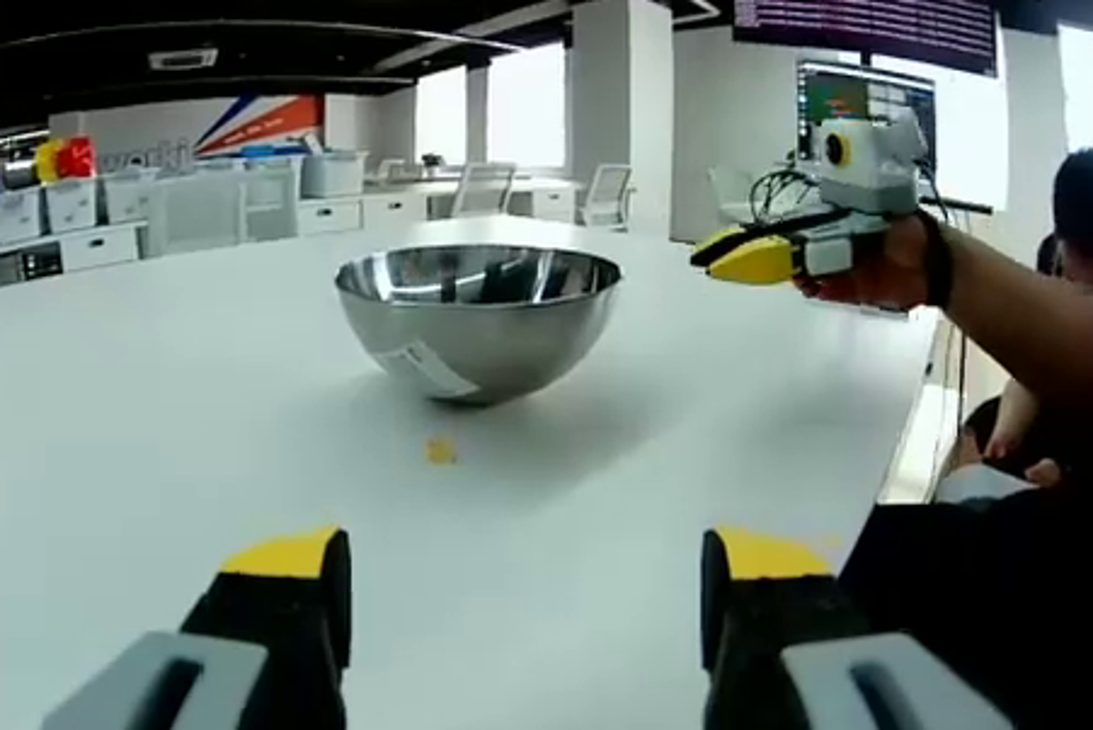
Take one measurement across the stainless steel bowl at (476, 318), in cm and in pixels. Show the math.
Real span ≈ 15.8 cm
Opposite edges: (350, 324), (604, 324)
Apparent span = 604 - 350 = 254 px
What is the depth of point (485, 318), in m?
0.273
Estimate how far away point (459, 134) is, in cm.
600.2
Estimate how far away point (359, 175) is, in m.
2.638
